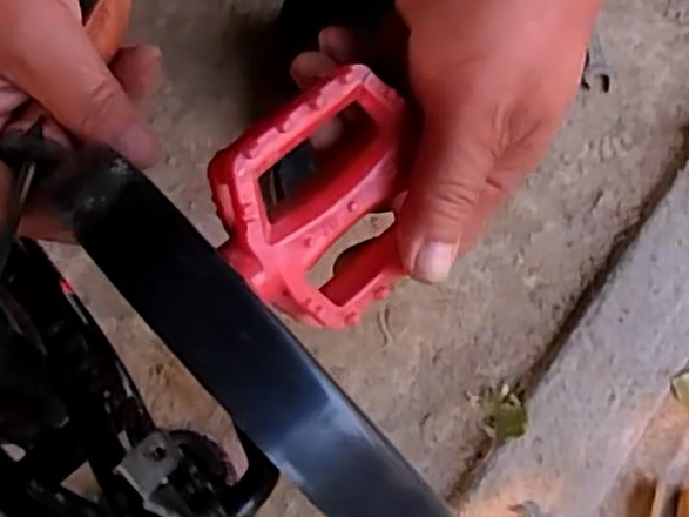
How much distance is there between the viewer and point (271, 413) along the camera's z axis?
190 mm

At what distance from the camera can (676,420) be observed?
84.5 cm

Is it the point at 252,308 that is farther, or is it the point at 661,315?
the point at 661,315

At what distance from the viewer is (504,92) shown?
0.256m

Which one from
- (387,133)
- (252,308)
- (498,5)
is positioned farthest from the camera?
(387,133)

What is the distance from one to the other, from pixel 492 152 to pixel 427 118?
2.4 cm

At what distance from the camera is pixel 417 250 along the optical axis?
274mm

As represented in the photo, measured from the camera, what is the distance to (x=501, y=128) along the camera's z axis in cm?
26.3

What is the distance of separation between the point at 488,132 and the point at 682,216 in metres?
0.713

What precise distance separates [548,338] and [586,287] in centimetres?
7.3

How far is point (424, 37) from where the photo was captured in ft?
0.877

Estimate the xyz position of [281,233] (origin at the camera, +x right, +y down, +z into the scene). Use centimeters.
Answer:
(-2.0, -0.8, 26.0)

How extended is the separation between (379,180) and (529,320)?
0.644 metres

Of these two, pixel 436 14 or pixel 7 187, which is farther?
pixel 7 187

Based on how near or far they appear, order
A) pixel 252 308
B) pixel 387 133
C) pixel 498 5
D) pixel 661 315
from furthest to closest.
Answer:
pixel 661 315 > pixel 387 133 > pixel 498 5 > pixel 252 308

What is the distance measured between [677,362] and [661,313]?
0.053m

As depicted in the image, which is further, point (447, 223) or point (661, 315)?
point (661, 315)

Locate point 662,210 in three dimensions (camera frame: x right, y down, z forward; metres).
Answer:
(0.344, -0.051, 0.900)

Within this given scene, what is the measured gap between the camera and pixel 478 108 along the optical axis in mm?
256

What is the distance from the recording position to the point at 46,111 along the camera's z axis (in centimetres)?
29.7

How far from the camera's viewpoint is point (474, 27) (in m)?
0.254

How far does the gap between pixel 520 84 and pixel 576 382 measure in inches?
25.29

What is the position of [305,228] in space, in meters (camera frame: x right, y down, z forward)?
(-0.012, -0.010, 0.263)
